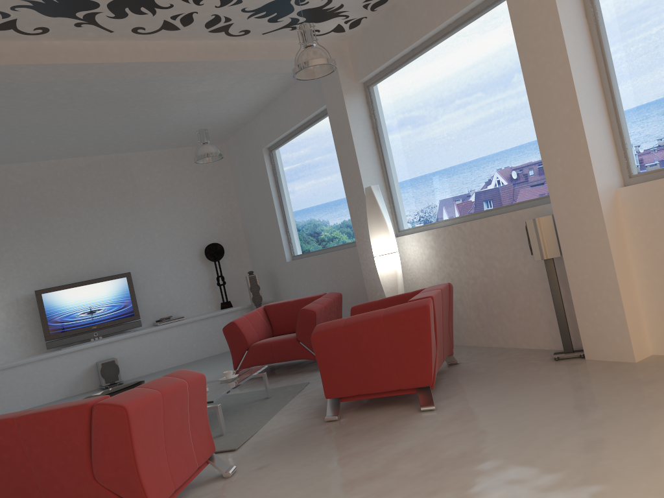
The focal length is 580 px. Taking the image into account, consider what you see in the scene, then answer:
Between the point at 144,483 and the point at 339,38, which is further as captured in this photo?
the point at 339,38

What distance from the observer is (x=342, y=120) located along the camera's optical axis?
6519 mm

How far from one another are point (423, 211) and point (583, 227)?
2.17m

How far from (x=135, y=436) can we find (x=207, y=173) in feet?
25.4

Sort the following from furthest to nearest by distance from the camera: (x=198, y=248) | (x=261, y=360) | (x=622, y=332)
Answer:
(x=198, y=248) → (x=261, y=360) → (x=622, y=332)

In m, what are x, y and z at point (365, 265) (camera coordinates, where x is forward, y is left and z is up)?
(6.66, -0.39, -0.19)

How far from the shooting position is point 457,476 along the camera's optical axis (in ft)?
9.10

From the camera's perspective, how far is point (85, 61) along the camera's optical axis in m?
5.11

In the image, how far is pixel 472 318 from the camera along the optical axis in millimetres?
5578

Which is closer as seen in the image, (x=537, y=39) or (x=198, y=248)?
(x=537, y=39)

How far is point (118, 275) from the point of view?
890 centimetres

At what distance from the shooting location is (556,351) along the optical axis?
456cm

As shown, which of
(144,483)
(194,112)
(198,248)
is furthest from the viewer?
(198,248)

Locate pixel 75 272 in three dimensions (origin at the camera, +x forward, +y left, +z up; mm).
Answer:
(8835, 3940, -354)

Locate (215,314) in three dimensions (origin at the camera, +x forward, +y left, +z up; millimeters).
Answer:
(9154, 1853, -1048)

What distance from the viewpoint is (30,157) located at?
8435 mm

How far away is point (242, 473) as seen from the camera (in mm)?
3476

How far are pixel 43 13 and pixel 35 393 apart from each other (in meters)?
5.40

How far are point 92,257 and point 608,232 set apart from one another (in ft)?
24.8

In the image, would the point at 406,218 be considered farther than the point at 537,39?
Yes

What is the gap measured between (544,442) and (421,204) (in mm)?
3497

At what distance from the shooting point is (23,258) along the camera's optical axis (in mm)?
8505

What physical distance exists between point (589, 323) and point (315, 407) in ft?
7.18
